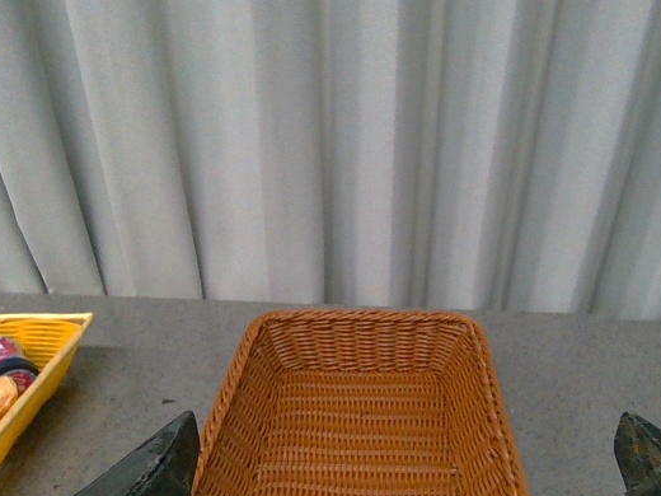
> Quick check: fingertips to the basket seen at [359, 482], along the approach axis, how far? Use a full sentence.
Counting only the direction the gripper points, the basket seen at [359, 482] is ahead of the jaw tips by 9 inches.
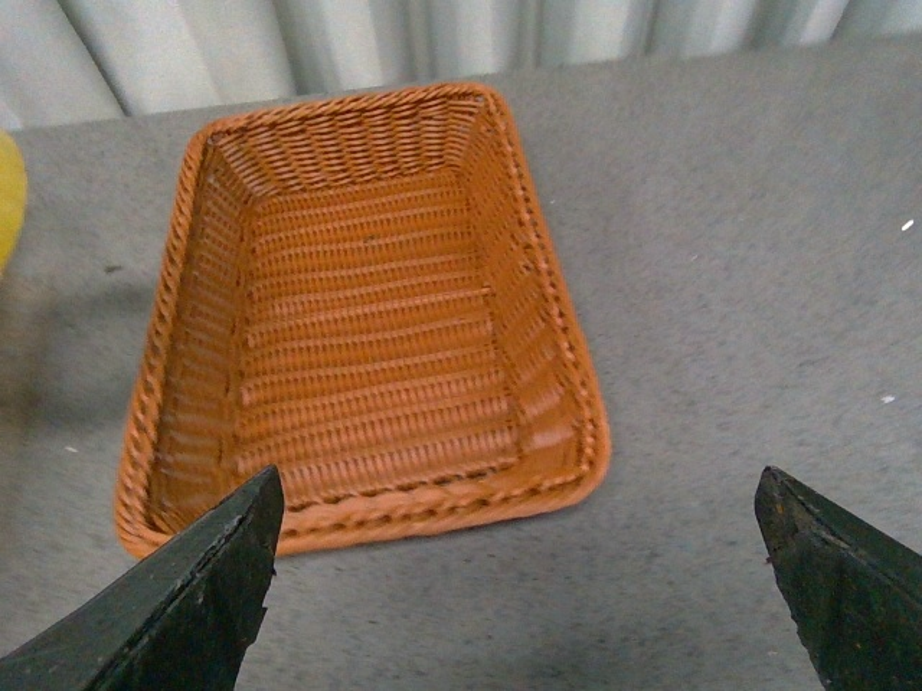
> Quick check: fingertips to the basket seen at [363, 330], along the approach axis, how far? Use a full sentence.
Counting only the direction the gripper points, the basket seen at [363, 330] is ahead of the jaw tips by 11 inches.
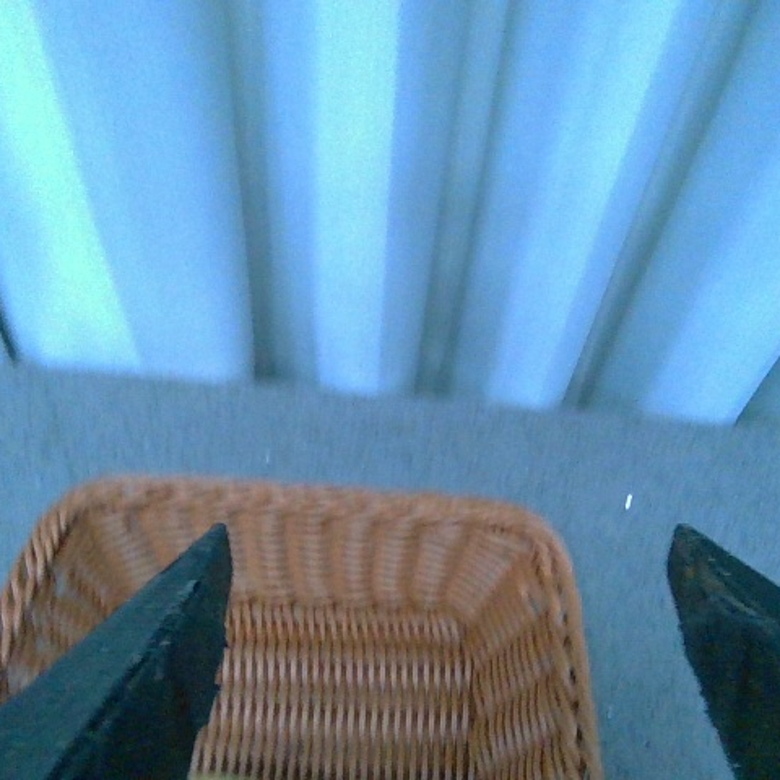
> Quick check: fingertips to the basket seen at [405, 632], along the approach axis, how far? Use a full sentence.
Counting only the direction the gripper points, the basket seen at [405, 632] is ahead of the jaw tips by 6 inches.
